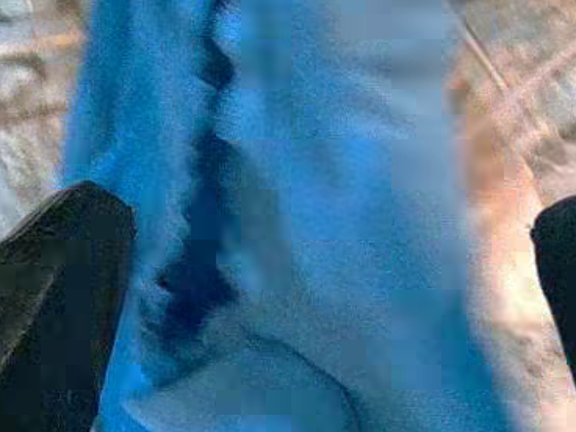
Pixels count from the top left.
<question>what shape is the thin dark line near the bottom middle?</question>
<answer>it's a curve that arcs down toward the right.</answer>
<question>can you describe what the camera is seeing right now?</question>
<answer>a piece of blue fabric fills most of the view, with a deep dark fold running down it. dark gripper fingers show at the left and right edges, and a blurry, pale brownish surface is visible behind.</answer>
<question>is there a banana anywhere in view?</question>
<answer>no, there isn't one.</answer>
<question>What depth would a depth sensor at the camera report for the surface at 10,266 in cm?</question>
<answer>7.2</answer>
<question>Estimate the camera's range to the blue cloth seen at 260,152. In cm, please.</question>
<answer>11.0</answer>
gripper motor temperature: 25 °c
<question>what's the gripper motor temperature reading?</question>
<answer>25 °c</answer>
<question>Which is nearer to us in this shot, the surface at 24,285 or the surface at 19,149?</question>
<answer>surface at 24,285</answer>
